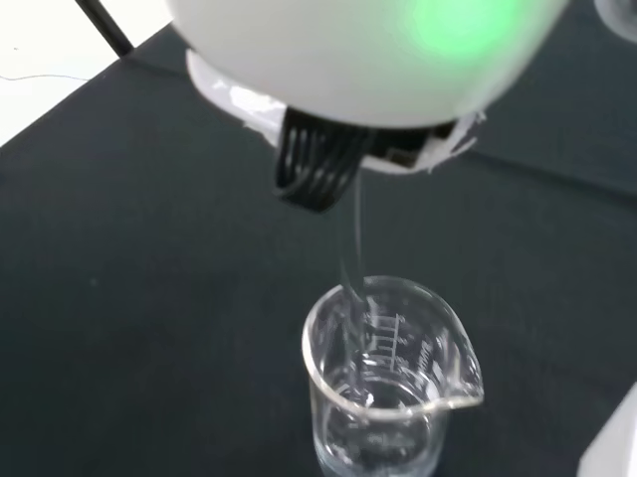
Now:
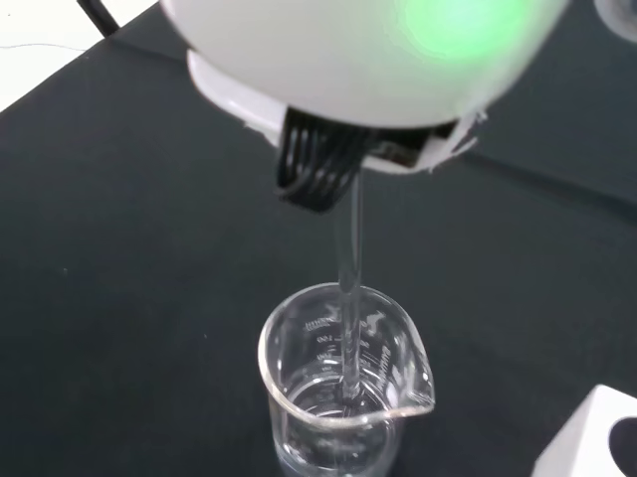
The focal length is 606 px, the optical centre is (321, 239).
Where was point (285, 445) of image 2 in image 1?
[326, 445]
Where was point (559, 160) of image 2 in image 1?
[579, 160]
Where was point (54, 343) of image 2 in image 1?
[84, 354]
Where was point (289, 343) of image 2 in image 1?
[331, 340]
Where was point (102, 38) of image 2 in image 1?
[117, 58]
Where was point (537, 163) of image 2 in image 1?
[557, 164]
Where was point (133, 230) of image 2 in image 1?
[158, 241]
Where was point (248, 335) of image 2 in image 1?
[278, 337]
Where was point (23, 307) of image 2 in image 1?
[52, 320]
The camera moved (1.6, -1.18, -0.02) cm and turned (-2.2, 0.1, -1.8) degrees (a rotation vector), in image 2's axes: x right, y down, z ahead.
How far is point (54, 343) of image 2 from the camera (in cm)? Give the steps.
In image 1: (84, 354)
Lens distortion: small
Without the rotation = (84, 354) rotated by (2.2, -0.1, 1.8) degrees = (81, 323)
Parallax in x = 81 − 54 = 27 px
Pixels from centre = 81 − 321 = -240 px
Depth = (focal length × move right − pixels from centre × move ahead) ÷ parallax = (606 × 1.6 − (-240) × (-0.02)) ÷ 27 = (969.6 − 4.8) ÷ 27 = 964.8 ÷ 27 = 35.7 cm
